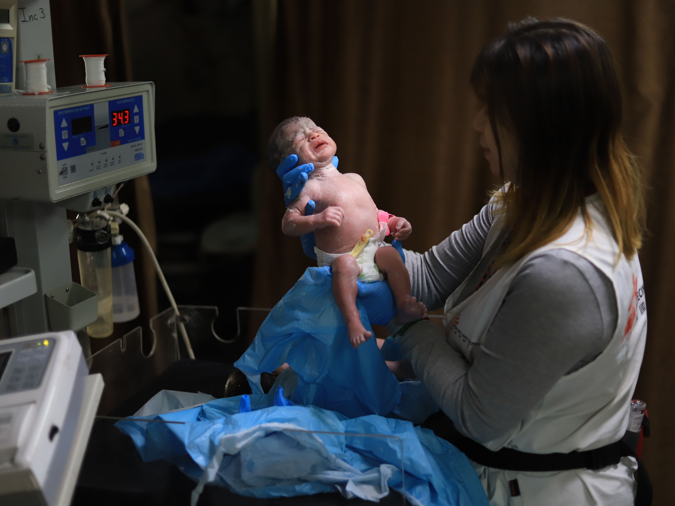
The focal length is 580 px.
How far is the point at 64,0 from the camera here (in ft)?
6.59

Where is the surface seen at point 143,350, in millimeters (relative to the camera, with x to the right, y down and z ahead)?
(-793, 398, 2365)

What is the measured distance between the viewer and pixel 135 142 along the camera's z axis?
1.41 meters

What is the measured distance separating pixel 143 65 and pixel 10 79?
91cm

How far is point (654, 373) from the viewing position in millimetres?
1990

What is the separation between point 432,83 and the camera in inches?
75.3

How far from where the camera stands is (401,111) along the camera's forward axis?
195 centimetres

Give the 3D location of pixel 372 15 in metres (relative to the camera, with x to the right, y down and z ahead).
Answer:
(0.11, -0.78, 1.89)

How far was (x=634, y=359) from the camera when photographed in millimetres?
1013

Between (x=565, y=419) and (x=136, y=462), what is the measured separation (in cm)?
73

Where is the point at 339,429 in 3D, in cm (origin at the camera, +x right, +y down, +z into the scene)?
(0, 32, 106)

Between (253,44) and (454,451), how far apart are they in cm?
152

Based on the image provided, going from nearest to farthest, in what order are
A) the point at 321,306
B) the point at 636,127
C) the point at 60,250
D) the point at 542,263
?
the point at 542,263, the point at 321,306, the point at 60,250, the point at 636,127

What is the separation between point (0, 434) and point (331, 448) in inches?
19.1

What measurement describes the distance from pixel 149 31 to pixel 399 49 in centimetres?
89

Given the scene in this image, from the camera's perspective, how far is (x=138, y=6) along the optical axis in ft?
6.66

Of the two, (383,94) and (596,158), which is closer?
(596,158)

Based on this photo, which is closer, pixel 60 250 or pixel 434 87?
pixel 60 250

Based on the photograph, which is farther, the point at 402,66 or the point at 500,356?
the point at 402,66

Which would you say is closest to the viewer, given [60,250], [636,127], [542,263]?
[542,263]

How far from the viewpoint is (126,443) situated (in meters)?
0.94

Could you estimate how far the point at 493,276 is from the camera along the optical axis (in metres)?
1.05

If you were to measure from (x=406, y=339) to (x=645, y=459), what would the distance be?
1.46 meters
